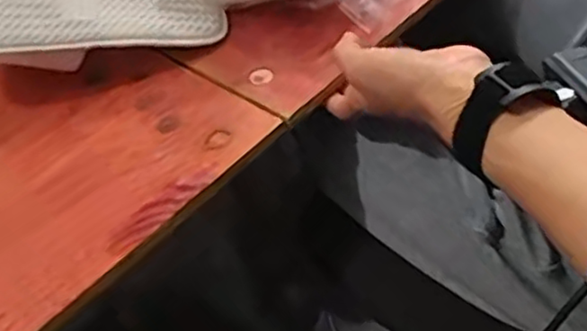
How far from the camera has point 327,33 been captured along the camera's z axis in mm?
548

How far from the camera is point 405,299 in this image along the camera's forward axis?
21.31 inches

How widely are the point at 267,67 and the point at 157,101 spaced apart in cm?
8.7

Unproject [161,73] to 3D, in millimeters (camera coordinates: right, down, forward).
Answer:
(-101, -71, 545)

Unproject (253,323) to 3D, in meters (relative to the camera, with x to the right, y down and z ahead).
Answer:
(-0.052, 0.213, 0.892)

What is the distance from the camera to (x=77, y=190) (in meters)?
0.478

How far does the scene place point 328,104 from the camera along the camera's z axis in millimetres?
507

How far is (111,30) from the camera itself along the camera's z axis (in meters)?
0.540

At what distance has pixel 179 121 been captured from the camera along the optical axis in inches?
19.92

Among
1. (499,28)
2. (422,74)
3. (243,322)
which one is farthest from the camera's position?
(243,322)

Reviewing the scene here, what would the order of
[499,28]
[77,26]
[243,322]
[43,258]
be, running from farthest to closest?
[243,322] → [499,28] → [77,26] → [43,258]

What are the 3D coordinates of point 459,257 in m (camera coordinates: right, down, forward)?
(0.118, 0.065, 0.455)

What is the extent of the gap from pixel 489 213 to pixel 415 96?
0.311ft

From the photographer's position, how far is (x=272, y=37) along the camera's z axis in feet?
1.810

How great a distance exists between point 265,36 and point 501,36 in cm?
20.7

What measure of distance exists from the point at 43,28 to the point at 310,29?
0.661ft

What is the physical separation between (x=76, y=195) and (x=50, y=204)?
1.8cm

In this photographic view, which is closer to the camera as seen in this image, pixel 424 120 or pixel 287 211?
pixel 424 120

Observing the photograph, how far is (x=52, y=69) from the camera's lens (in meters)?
0.542

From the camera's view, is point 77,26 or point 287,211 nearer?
point 77,26

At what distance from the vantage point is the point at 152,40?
0.538 m

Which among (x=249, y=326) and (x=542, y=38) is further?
(x=249, y=326)

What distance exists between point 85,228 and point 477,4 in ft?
1.267
